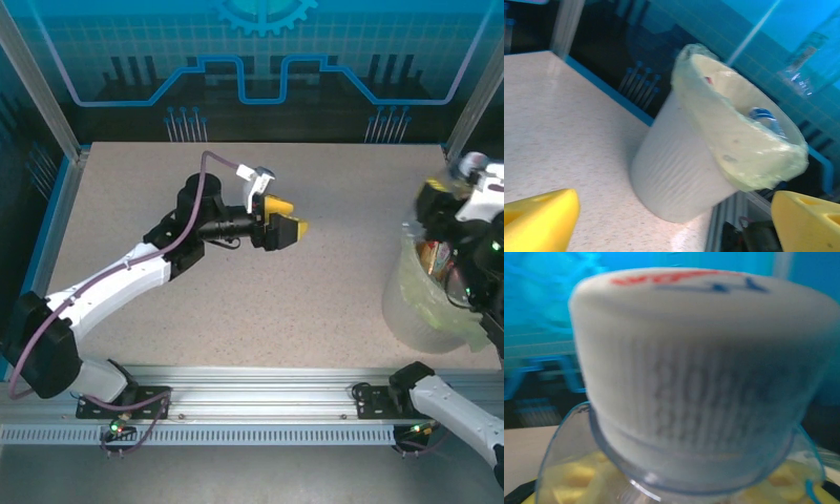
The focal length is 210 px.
The depth of the blue-labelled bottle at (763,117) is 414 millimetres.
The depth of the spot at pixel (754,183) is 319 millimetres.
The depth of the spot at pixel (635,32) is 624 millimetres.
